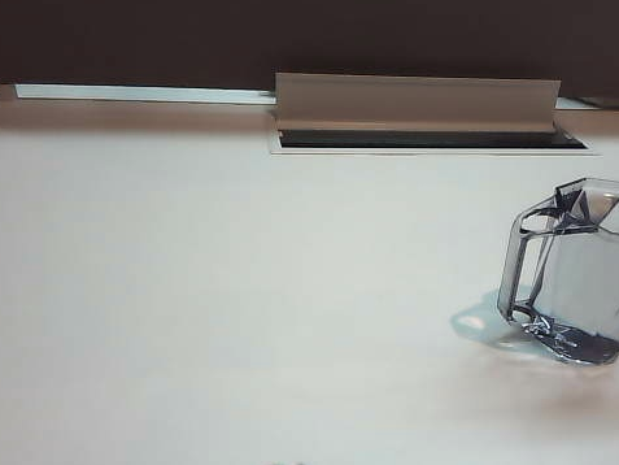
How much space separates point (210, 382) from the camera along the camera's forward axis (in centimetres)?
35.4

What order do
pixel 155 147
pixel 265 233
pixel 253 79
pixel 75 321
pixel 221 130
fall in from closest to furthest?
1. pixel 75 321
2. pixel 265 233
3. pixel 155 147
4. pixel 221 130
5. pixel 253 79

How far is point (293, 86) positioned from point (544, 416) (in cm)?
50.2

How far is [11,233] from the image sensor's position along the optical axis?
1.595ft

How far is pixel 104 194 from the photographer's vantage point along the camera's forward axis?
21.58 inches

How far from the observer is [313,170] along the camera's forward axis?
2.024 feet

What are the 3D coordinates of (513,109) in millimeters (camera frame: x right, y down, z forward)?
(268, -161, 769)

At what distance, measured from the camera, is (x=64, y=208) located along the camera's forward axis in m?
0.523

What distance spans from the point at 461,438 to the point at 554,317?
11.0cm

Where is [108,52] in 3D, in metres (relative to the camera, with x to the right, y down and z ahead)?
(-0.235, -0.210, 0.718)

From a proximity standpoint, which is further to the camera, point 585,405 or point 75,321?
point 75,321

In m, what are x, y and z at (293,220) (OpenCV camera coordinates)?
(-0.014, -0.011, 0.526)

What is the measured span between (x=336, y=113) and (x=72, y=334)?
456mm

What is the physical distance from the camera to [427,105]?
0.752 m

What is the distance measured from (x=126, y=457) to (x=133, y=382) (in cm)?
5.4

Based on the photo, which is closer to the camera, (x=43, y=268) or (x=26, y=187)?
(x=43, y=268)

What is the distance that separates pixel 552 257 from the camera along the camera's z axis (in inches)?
14.23

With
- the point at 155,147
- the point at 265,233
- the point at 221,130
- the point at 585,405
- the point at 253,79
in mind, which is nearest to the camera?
the point at 585,405

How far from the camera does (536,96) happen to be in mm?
765

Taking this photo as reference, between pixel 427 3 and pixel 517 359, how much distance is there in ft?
1.592

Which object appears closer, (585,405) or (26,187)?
(585,405)

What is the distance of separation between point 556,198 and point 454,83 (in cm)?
41.8

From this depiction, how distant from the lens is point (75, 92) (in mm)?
750
